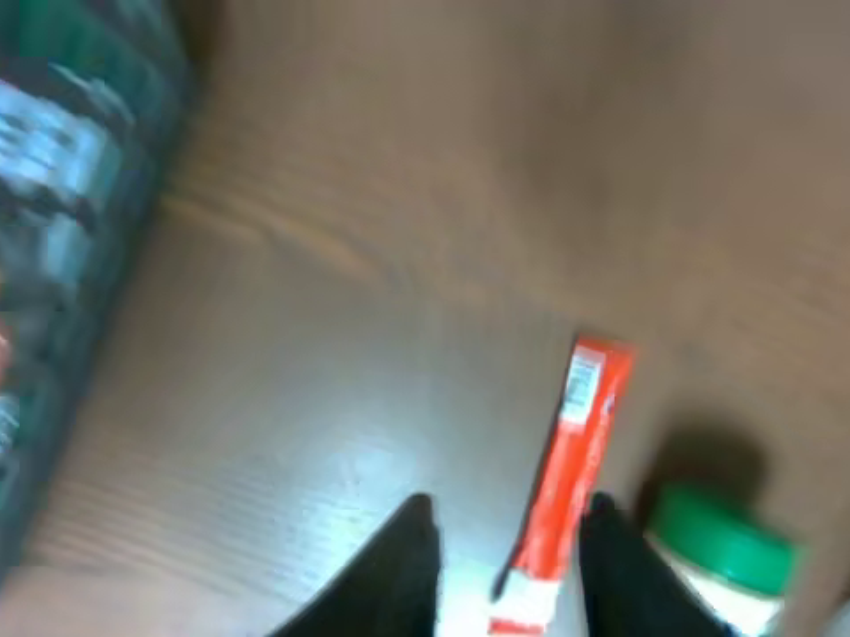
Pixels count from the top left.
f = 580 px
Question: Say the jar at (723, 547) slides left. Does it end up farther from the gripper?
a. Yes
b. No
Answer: b

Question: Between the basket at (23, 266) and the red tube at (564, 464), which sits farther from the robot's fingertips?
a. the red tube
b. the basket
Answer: b

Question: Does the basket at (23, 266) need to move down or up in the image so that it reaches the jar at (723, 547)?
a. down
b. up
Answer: a

